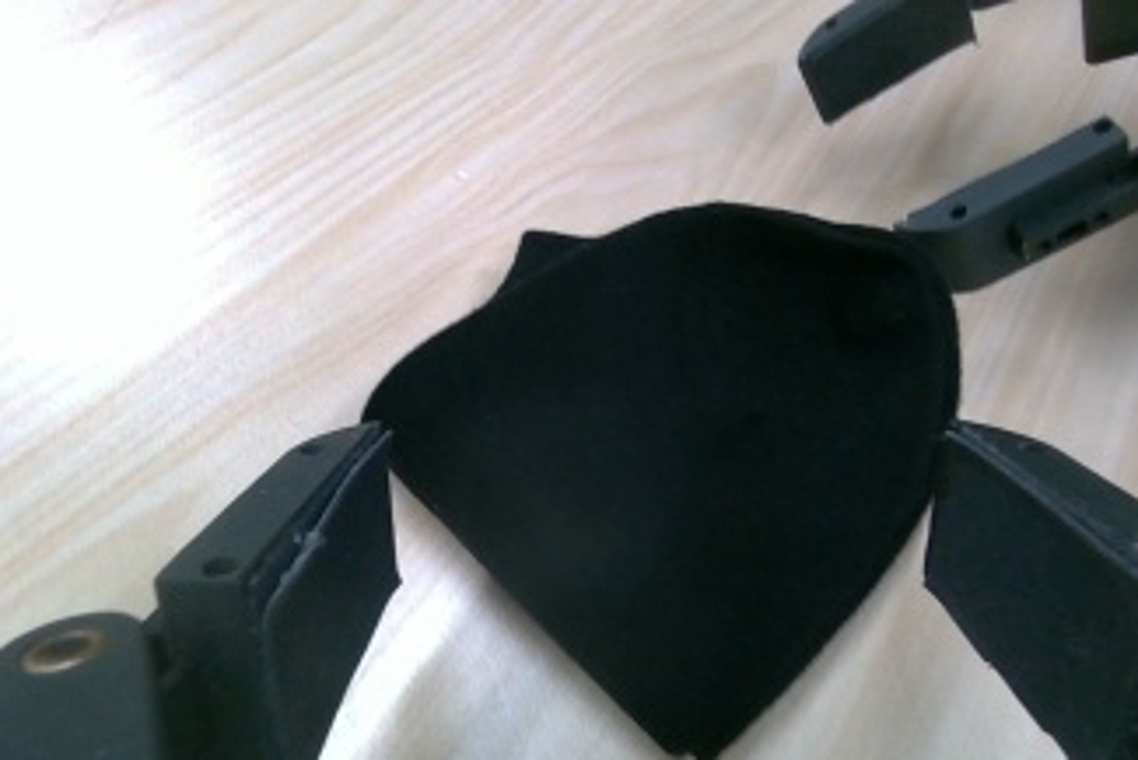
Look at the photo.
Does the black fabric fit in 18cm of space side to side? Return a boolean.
true
